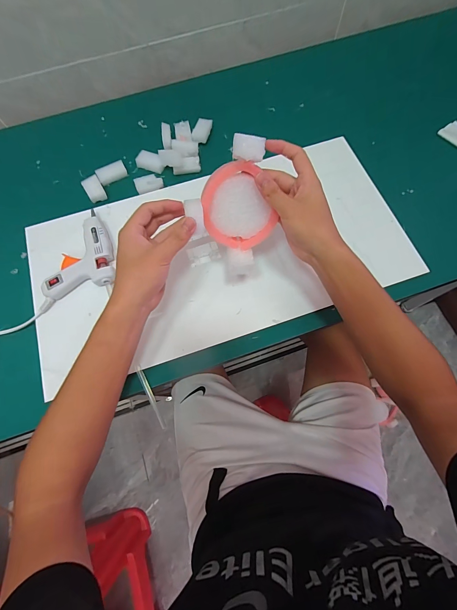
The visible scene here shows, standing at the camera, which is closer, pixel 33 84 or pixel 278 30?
pixel 33 84

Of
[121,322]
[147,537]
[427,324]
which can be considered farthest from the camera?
[427,324]

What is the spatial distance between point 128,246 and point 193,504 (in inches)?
18.43

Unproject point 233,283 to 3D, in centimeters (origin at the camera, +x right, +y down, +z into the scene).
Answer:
(0.8, -3.3, 44.5)

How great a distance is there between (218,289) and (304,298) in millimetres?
131

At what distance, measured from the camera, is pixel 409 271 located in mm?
453

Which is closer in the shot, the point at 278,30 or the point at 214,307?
the point at 214,307

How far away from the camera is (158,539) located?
1011 mm

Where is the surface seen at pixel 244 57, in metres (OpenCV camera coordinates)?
(0.038, -0.575, 0.662)

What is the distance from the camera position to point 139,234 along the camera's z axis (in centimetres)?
32.1

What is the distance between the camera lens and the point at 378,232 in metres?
0.474

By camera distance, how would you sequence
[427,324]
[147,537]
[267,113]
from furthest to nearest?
1. [427,324]
2. [147,537]
3. [267,113]

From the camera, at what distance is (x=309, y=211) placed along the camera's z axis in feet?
1.036

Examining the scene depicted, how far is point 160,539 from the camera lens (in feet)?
3.310

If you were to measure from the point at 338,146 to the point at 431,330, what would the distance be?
3.429 ft

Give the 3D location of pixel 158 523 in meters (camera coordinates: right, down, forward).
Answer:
(-0.254, 0.791, 1.030)

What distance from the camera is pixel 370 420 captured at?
0.543 m

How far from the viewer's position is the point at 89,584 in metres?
0.236

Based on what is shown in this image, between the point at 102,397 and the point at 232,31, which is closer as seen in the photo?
the point at 102,397

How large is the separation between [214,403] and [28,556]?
1.174 ft

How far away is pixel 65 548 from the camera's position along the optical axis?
270 mm

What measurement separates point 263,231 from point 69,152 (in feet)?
1.499

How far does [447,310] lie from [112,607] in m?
1.508
